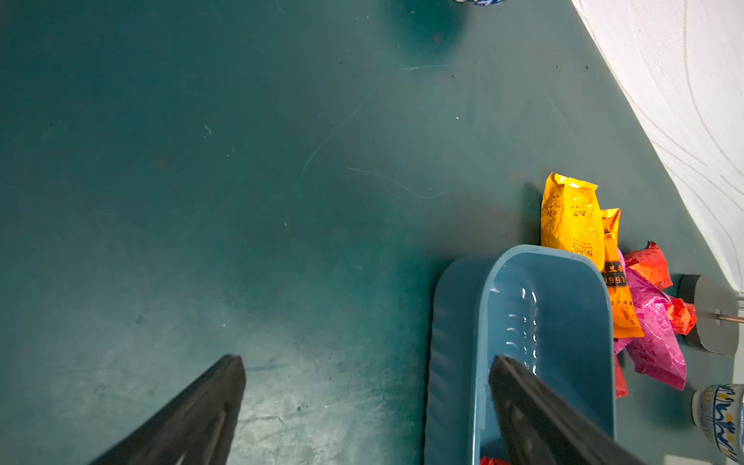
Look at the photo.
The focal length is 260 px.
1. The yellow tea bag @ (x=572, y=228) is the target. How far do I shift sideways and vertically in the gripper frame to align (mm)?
Right 209 mm; down 34 mm.
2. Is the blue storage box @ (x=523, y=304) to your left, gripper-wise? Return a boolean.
False
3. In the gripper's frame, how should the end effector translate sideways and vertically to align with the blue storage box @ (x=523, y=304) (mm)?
Right 158 mm; down 99 mm.
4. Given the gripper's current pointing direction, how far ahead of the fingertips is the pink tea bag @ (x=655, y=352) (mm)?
Approx. 149 mm.
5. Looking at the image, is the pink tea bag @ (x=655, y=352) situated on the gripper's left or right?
Right.
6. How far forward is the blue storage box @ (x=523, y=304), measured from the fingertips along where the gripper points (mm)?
Approx. 142 mm.
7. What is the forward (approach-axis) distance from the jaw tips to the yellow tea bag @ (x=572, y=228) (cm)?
Approx. 17.6 cm.
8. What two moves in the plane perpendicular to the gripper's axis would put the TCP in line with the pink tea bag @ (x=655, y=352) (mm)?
Right 340 mm; down 177 mm.
